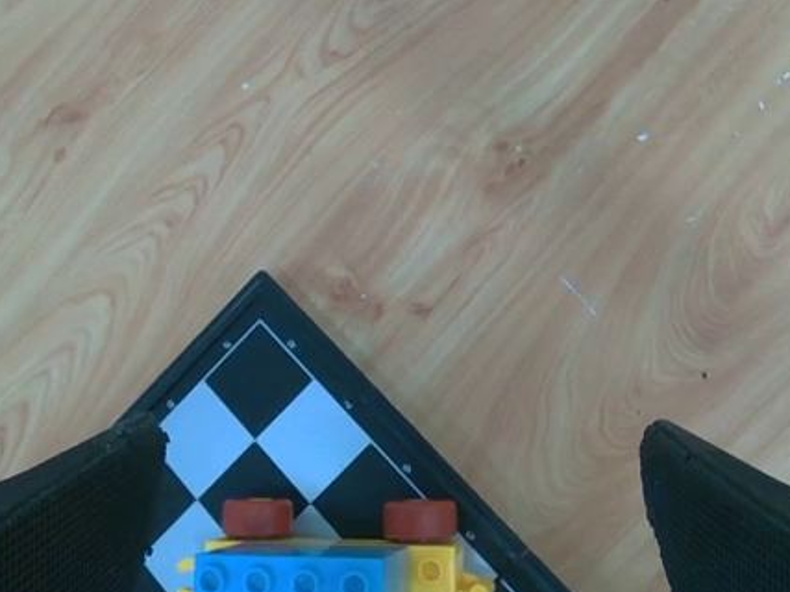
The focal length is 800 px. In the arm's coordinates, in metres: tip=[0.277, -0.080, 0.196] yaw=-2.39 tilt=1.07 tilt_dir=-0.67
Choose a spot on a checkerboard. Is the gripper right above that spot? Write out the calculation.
Checkerboard: pixel (282, 424)
Where the gripper would land: (522, 456)
Gap right in the image ≈ -0.095 m
Gap up in the image ≈ 0.012 m
Image right, in the arm's axes = (cos(yaw), sin(yaw)) = (cos(-2.39), sin(-2.39)) = (-0.731, -0.683)
Image up, in the arm's axes = (-sin(yaw), cos(yaw)) = (0.683, -0.731)
Move = gap right * image right + gap up * image up = -0.095 * (-0.731, -0.683) + 0.012 * (0.683, -0.731) = (0.078, 0.056) m
New position = tip + move = (0.277, -0.080) + (0.078, 0.056) = (0.355, -0.024) m
Distance to move = sqrt(0.078^2 + 0.056^2) = 0.096 m
Lined up (within 0.02 m)? 0.096 >= 0.02, so no
